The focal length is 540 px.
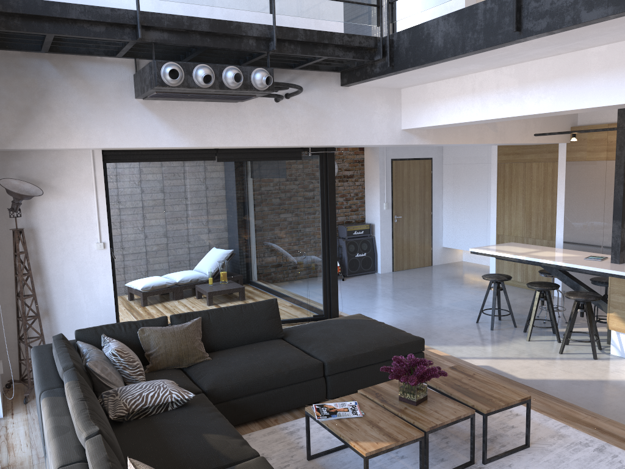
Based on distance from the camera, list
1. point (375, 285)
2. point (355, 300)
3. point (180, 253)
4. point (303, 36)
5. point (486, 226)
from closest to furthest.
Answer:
point (303, 36) → point (180, 253) → point (355, 300) → point (375, 285) → point (486, 226)

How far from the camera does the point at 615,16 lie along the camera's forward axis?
320 centimetres

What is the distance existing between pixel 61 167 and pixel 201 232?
1727 mm

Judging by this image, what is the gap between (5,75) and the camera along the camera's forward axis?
4185 mm

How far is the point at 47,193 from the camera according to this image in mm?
4778

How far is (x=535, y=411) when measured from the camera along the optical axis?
3.98m

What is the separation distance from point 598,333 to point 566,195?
7.44 ft

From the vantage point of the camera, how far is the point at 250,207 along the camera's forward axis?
621cm

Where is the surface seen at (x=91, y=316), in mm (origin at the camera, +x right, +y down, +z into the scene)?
(-2068, 686, 5072)

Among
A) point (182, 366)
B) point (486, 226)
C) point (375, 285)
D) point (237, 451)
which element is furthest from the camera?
point (486, 226)

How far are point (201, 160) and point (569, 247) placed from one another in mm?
5350

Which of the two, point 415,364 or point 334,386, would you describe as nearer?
point 415,364

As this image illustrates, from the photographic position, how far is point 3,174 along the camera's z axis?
4598 millimetres

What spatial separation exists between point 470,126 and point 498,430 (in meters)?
4.07

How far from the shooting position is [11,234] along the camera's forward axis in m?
4.67

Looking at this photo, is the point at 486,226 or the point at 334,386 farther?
the point at 486,226

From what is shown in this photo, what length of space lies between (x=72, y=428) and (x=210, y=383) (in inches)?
47.1

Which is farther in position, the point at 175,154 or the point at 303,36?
the point at 175,154

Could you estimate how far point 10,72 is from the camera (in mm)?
4200

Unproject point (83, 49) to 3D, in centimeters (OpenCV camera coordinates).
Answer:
(-186, -157, 439)

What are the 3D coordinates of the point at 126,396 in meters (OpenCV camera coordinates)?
(-1.13, 0.93, 3.28)

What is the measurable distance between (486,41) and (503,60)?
2.05 feet

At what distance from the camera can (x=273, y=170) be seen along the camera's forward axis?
621 cm
